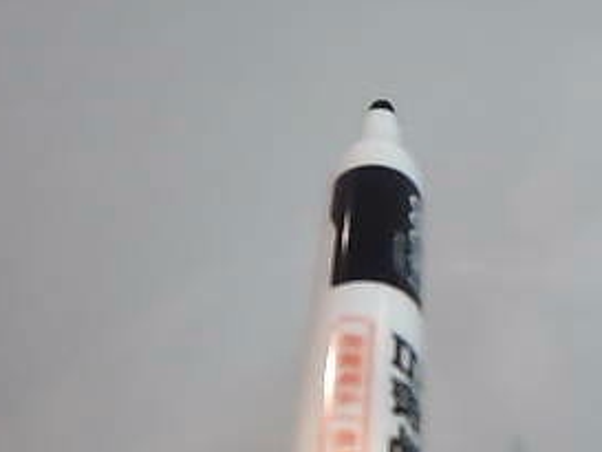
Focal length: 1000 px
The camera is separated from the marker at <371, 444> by eleven centimetres.
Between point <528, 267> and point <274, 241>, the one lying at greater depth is point <274, 241>.
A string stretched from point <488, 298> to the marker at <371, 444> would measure twenty-seven centimetres.
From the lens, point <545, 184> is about thirty-four centimetres away.
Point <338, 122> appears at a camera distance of thirty-eight centimetres.
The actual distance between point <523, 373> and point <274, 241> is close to eleven centimetres.
